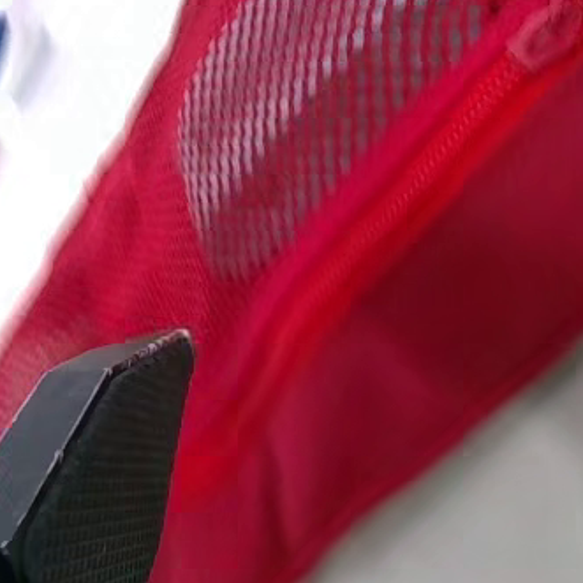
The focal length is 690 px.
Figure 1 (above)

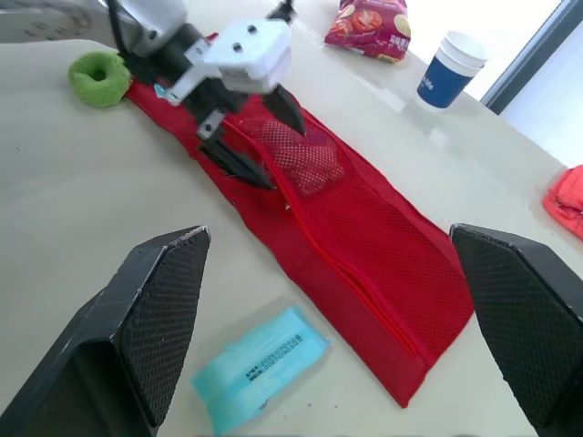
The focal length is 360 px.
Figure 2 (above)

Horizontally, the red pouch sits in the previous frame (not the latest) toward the right.
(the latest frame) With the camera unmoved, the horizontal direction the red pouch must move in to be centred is left.
